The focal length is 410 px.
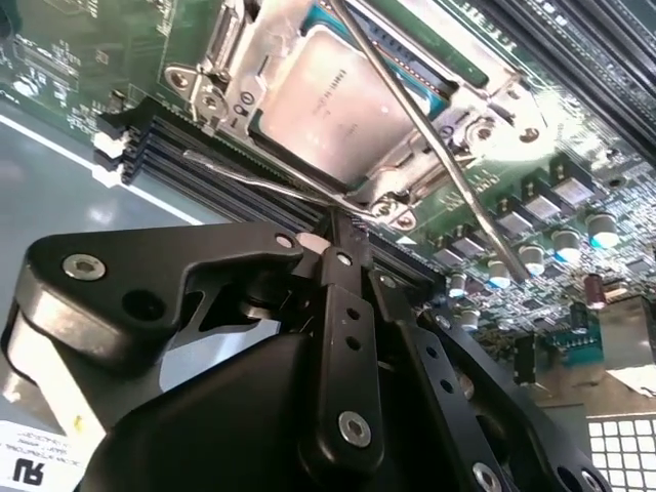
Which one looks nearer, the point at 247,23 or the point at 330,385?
the point at 330,385

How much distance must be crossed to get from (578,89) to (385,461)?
9.8cm

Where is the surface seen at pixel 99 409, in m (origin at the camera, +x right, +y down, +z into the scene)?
(-0.034, 0.025, 0.060)

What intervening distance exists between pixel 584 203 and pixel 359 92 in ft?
0.267

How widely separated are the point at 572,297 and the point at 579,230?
44mm

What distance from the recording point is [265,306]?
109 millimetres

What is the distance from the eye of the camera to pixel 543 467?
0.080 m

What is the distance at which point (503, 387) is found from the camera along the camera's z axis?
0.098 meters

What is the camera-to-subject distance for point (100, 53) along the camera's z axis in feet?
0.432

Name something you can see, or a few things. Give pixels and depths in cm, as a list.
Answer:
- cpu cover [234,60]: 11.3 cm

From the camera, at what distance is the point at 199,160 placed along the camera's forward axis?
153 millimetres

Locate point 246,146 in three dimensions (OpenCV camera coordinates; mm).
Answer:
(-29, -36, 148)

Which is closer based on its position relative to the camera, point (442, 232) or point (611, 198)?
point (611, 198)

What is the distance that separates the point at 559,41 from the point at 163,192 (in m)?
0.154

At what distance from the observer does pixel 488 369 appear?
0.339ft

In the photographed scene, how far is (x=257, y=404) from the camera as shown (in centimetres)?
6.7

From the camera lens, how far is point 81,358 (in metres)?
0.065

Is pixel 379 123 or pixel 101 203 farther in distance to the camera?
pixel 101 203
